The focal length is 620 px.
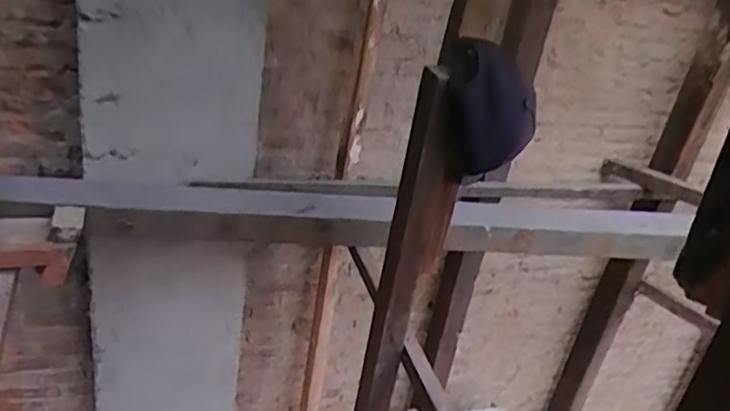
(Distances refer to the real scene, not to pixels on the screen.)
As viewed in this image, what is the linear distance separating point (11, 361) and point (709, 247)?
216.0cm

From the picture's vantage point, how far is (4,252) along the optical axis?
1274 mm

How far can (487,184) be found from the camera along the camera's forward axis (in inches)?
71.09

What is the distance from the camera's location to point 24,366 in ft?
6.64

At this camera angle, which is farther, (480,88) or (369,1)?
(369,1)

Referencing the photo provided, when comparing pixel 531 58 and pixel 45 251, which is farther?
pixel 531 58

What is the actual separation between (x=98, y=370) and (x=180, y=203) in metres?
0.84

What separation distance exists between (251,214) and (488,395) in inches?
61.78

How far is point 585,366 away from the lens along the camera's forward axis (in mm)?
2515

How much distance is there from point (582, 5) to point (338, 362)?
140.9 centimetres

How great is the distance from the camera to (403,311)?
1148 mm

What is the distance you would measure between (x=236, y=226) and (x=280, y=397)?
106.8cm

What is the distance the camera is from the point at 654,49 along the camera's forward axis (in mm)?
1900

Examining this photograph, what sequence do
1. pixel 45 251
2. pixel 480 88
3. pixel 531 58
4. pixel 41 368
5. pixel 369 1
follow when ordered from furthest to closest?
1. pixel 41 368
2. pixel 531 58
3. pixel 369 1
4. pixel 45 251
5. pixel 480 88

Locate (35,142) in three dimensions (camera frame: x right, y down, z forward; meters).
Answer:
(-0.892, -0.172, 1.677)

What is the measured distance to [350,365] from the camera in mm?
2231

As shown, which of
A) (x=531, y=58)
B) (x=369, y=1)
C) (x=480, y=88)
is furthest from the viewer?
(x=531, y=58)

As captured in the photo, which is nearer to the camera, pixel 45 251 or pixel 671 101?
pixel 45 251

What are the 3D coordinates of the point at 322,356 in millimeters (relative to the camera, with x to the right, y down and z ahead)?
(-149, 534, 2182)

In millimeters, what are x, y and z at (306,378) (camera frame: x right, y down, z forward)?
(-211, 626, 2235)

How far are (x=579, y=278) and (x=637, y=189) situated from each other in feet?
1.51

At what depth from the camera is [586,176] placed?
7.042 ft

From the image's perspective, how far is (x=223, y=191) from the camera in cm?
149.5
